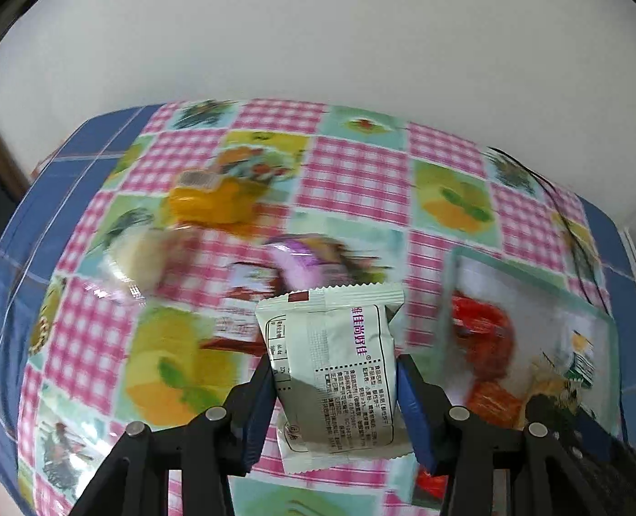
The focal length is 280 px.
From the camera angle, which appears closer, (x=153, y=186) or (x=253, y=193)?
(x=253, y=193)

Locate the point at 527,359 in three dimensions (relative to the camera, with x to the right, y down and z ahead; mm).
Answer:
(212, 97, 211)

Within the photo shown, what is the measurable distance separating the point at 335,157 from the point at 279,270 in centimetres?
17.2

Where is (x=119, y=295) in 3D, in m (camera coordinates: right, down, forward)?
(-0.169, 0.026, 0.192)

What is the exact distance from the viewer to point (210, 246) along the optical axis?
0.26 meters

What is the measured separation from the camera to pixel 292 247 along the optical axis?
0.21m

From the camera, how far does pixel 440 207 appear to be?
0.30 m

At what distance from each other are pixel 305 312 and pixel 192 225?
0.21 m

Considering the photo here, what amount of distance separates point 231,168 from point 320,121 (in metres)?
0.14

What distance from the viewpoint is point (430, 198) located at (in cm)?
30.1

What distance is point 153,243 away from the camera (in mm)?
219

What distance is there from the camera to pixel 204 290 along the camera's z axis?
9.32 inches

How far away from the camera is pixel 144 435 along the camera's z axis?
59 millimetres

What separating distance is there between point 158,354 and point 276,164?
23.8 centimetres

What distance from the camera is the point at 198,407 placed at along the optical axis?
0.605 ft

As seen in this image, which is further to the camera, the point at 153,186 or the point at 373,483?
the point at 153,186

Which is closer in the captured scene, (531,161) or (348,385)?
(348,385)

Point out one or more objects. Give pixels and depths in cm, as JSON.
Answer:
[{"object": "white snack packet", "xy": [335, 367], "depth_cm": 10.2}, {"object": "yellow-orange packet", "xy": [208, 200], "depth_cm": 24.0}, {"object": "worktop", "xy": [358, 177], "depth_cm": 31.0}]
